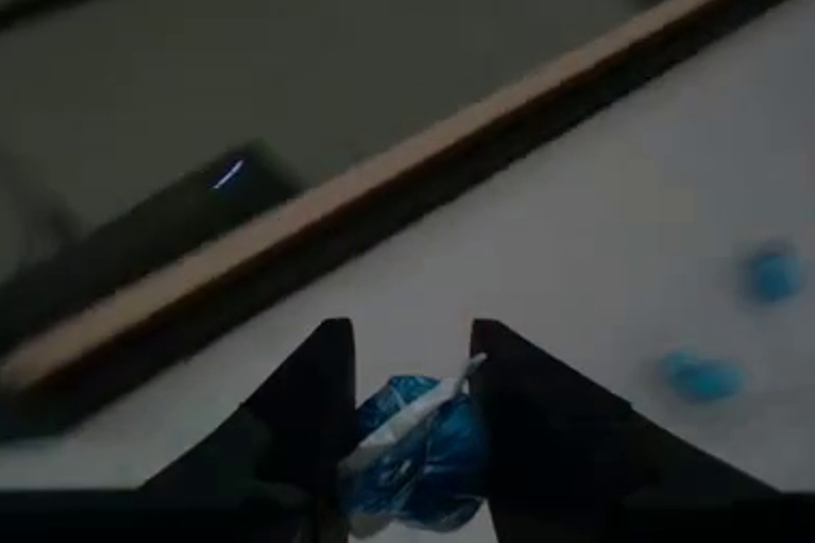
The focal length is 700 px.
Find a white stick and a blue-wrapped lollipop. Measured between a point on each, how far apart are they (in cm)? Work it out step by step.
White stick: at (407, 413), depth ≈ 8.8 cm
Blue-wrapped lollipop: at (416, 456), depth ≈ 8.4 cm
Difference across the image ≈ 0.4 cm
Depth difference = 8.8 − 8.4 = 0.4 cm
Total distance = √(difference across the image² + depth difference²) = √(0.4² + 0.4²) = 0.6 cm
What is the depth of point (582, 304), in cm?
34.9
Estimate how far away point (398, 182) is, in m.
0.350
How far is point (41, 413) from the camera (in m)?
0.275
